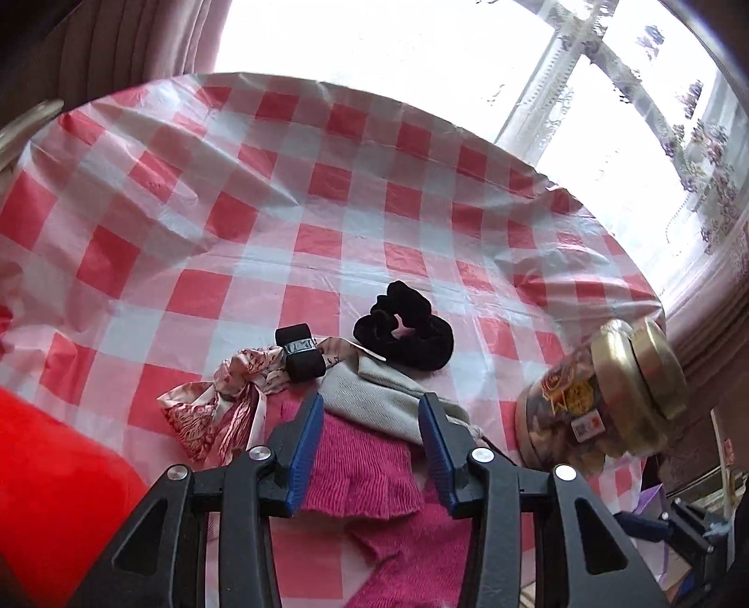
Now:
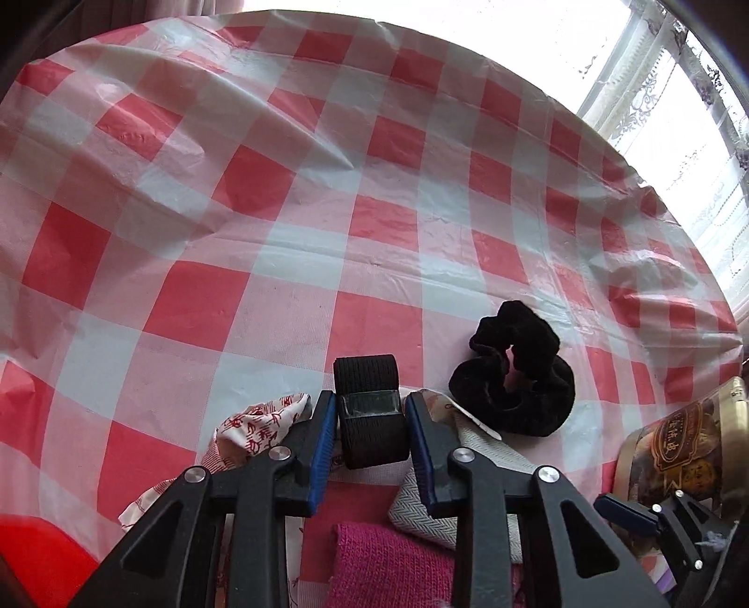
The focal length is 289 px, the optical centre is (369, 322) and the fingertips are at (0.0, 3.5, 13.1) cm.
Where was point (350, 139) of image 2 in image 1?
[296, 182]
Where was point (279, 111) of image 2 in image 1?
[246, 165]
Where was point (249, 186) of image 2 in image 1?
[228, 220]
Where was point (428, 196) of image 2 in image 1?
[352, 220]
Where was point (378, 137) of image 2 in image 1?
[315, 179]
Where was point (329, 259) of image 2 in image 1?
[281, 266]
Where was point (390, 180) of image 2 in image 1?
[324, 211]
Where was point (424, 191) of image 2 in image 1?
[349, 217]
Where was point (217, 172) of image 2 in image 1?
[207, 211]
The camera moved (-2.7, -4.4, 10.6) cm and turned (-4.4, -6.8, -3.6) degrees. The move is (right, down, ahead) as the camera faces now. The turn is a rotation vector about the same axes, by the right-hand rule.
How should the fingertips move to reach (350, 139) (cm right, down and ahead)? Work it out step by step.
Match in image 1: (296, 182)
Lens distortion: too large to triangulate
Depth ≈ 24.3 cm
Right of the camera ≈ -1.8 cm
Down from the camera ≈ -18.0 cm
Offset = (right, down, depth) − fingertips = (-1.8, -18.0, 24.3) − (0.0, 3.5, 13.1) = (-1.8, -21.5, 11.2) cm
Between the fingers? no
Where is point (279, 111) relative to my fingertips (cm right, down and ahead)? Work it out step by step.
Match in image 1: (246, 165)
Lens distortion: too large to triangulate
Depth ≈ 19.3 cm
Right of the camera ≈ -7.8 cm
Down from the camera ≈ -18.4 cm
Offset = (right, down, depth) − fingertips = (-7.8, -18.4, 19.3) − (0.0, 3.5, 13.1) = (-7.8, -21.9, 6.2) cm
Between the fingers? no
